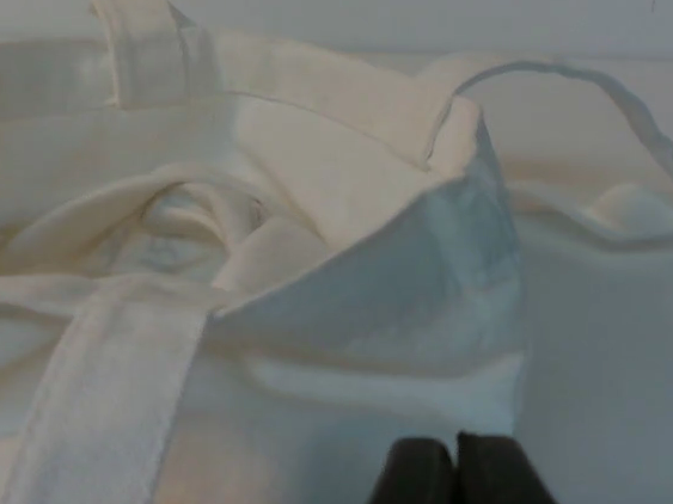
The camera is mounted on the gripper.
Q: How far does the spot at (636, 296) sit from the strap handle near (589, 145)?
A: 11.2 centimeters
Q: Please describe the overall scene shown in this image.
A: A cream-coloured cloth bag with straps lies open and rumpled on a pale surface, with folds of fabric visible inside. The lighting is dim, and two dark, blurred tips protrude into the view from the bottom edge.
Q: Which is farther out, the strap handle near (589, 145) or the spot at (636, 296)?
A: the strap handle near (589, 145)
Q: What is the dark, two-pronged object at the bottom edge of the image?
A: It appears to be the pair of fingertips of the gripper.
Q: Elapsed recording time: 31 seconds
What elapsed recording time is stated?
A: 31 seconds
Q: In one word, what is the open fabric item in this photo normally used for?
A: Carrying
